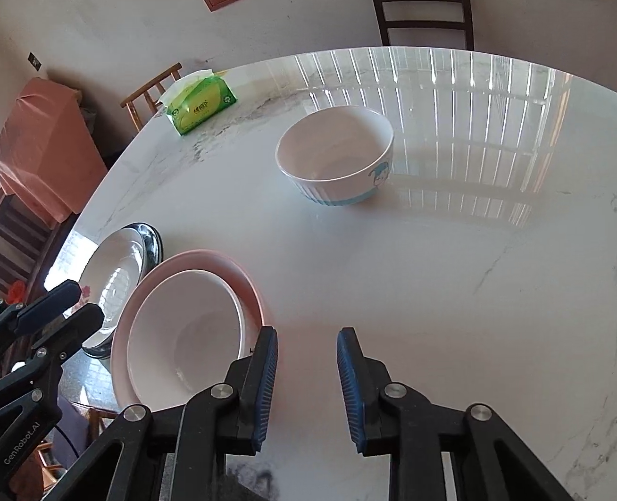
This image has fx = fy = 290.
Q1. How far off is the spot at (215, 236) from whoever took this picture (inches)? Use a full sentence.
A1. The spot at (215, 236) appears at a camera distance of 13.0 inches.

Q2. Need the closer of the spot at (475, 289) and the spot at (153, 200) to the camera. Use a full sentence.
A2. Looking at the spot at (475, 289) and the spot at (153, 200), what sits nearer the lens is the spot at (475, 289).

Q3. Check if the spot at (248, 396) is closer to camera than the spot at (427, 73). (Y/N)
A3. Y

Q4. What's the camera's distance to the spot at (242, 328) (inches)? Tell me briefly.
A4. The spot at (242, 328) sits 6.7 inches from the camera.

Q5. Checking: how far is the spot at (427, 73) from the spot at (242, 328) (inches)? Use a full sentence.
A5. The estimated distance from the spot at (242, 328) to the spot at (427, 73) is 18.0 inches.

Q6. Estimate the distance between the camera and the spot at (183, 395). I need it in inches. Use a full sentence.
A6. Along the camera's viewing axis, the spot at (183, 395) is 8.0 inches out.

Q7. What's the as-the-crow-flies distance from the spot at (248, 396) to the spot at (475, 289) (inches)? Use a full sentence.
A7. The spot at (248, 396) and the spot at (475, 289) sit about 8.0 inches from each other.

